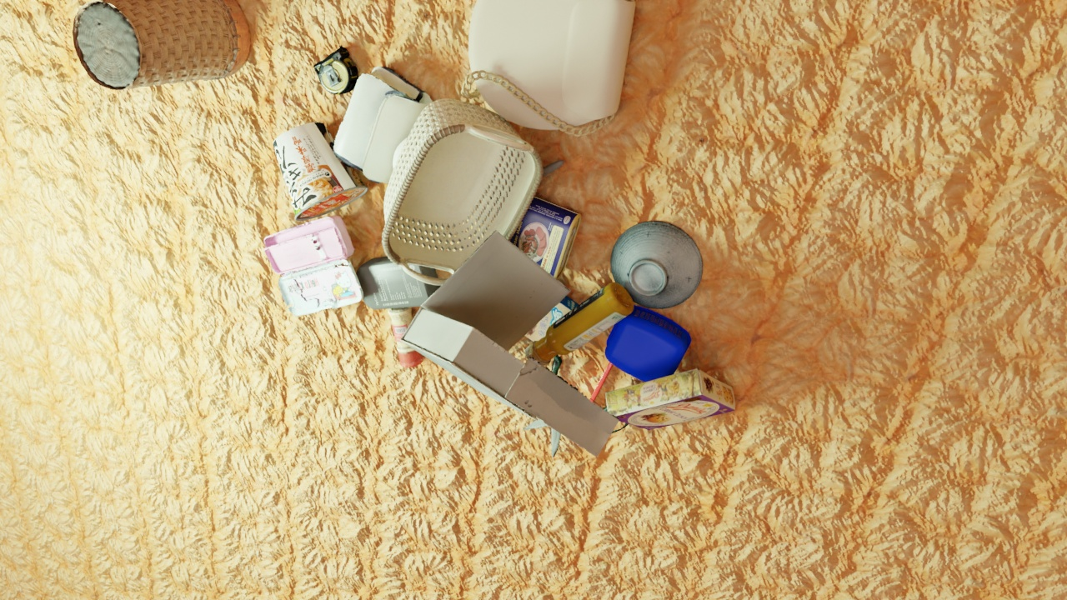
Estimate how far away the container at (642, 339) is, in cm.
114.0
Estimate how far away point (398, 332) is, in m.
1.289
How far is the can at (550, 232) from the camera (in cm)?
114.2
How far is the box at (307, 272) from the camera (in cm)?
130.1
